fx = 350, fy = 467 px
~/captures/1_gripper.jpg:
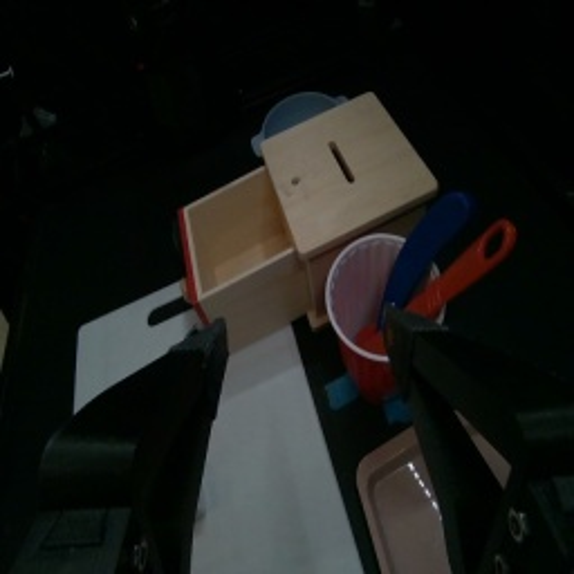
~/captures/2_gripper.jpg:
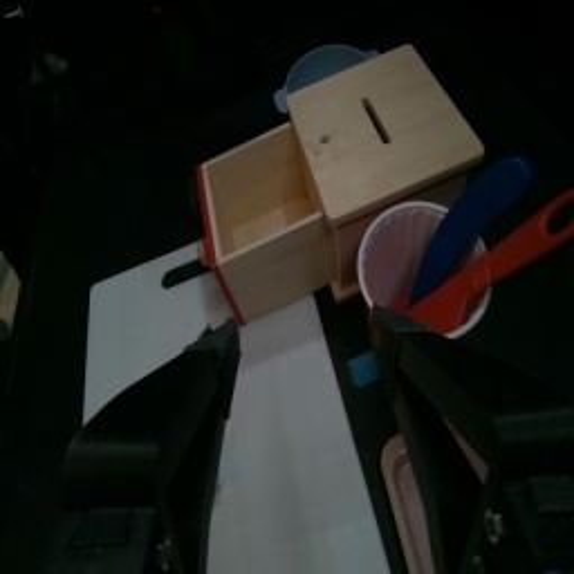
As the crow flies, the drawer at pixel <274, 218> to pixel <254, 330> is 5in.
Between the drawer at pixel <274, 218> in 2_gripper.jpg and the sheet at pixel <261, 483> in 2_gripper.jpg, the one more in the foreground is the sheet.
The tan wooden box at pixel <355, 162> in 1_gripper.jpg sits 15in from the camera.
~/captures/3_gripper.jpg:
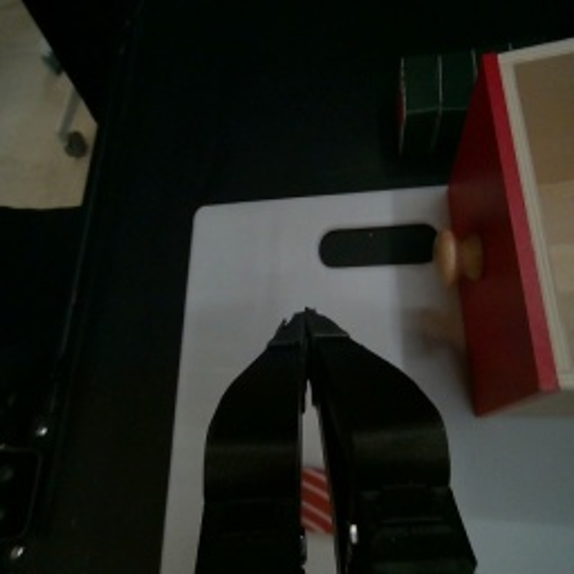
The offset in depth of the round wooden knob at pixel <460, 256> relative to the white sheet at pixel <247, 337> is -3in.
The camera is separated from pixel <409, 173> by 11in.
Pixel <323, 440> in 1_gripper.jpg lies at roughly 14in from the camera.
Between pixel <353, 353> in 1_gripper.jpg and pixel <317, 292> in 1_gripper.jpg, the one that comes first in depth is pixel <353, 353> in 1_gripper.jpg.
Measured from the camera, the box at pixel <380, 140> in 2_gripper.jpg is 13in away.
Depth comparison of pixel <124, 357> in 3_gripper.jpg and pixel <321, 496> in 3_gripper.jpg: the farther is pixel <124, 357> in 3_gripper.jpg.
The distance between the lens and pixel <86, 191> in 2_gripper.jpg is 23in.
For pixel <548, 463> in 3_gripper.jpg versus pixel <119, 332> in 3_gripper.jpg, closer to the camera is pixel <548, 463> in 3_gripper.jpg.
